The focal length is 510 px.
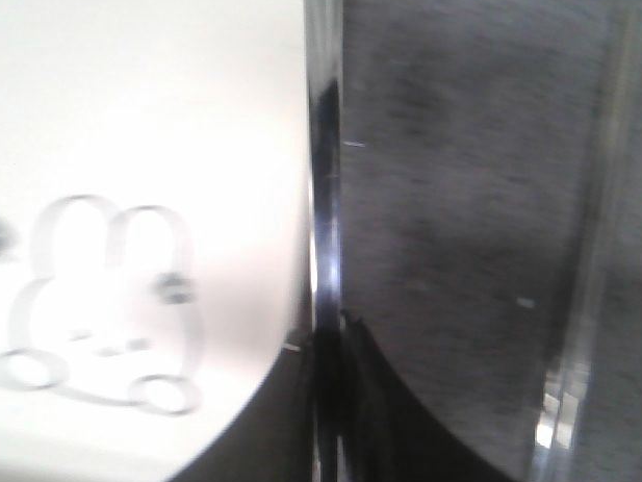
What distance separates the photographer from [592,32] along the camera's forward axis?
182 millimetres

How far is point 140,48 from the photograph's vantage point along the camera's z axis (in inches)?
6.81

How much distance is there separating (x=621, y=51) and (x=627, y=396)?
0.125 metres

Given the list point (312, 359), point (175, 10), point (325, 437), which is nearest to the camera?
point (312, 359)

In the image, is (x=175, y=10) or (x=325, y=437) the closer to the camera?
(x=325, y=437)

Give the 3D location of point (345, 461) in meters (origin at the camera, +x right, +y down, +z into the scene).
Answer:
(0.005, 0.045, 0.106)

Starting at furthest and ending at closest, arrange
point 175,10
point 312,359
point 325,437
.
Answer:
point 175,10 → point 325,437 → point 312,359

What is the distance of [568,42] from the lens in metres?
0.182

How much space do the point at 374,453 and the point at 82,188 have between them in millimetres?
145

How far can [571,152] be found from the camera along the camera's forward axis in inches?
7.27

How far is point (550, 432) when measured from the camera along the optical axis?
7.56 inches

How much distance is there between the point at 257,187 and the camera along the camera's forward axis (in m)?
0.178

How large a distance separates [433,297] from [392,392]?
0.346 ft

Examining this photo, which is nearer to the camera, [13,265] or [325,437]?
[325,437]

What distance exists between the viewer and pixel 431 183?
0.601ft

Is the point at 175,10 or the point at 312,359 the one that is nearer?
the point at 312,359

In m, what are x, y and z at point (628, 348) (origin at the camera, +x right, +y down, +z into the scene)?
(0.113, 0.039, 0.191)

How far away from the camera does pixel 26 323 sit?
178mm

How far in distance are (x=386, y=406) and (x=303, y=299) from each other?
10.2cm

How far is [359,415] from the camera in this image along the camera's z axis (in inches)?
3.28

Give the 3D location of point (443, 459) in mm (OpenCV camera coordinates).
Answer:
(16, 28, 67)

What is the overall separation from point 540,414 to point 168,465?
13.5 cm

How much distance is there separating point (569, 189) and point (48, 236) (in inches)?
7.24
